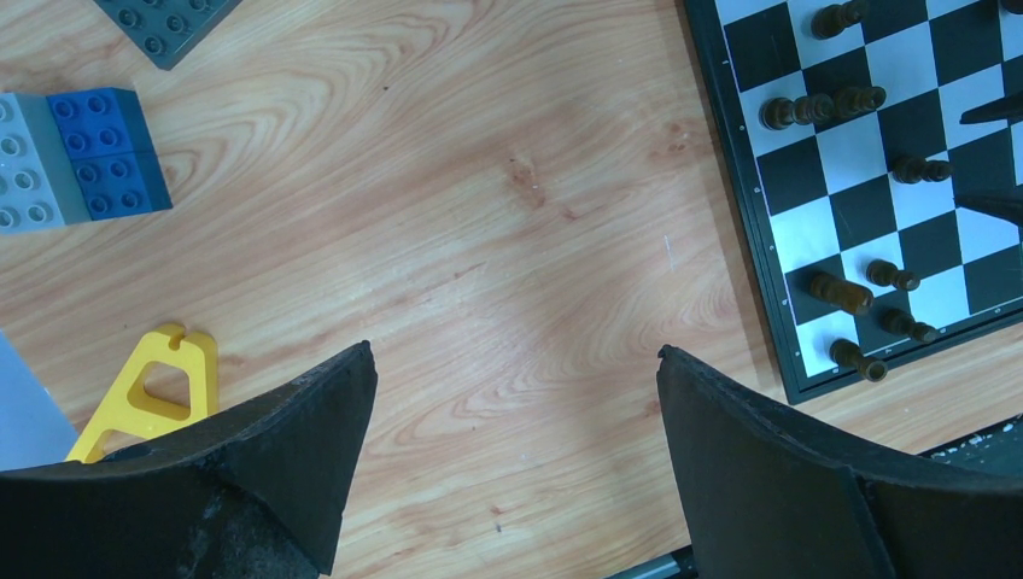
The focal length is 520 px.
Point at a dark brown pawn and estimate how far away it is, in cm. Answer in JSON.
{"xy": [847, 355], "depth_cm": 31.1}
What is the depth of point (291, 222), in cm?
30.2
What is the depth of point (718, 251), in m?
0.32
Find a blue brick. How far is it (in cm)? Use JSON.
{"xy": [100, 121], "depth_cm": 26.5}
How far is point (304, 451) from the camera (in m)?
0.10
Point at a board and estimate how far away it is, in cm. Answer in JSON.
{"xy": [832, 217], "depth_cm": 30.0}
